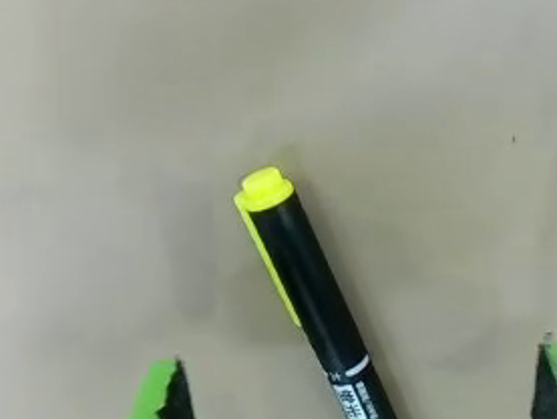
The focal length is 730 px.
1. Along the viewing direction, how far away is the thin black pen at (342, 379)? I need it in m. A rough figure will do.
I'd say 0.16 m.
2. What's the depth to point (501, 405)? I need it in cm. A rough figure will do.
17 cm, roughly.
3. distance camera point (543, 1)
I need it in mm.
131 mm.
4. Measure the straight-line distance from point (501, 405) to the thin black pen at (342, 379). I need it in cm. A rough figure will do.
About 4 cm apart.
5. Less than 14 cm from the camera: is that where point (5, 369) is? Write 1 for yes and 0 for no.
0
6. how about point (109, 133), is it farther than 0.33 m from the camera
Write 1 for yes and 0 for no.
0
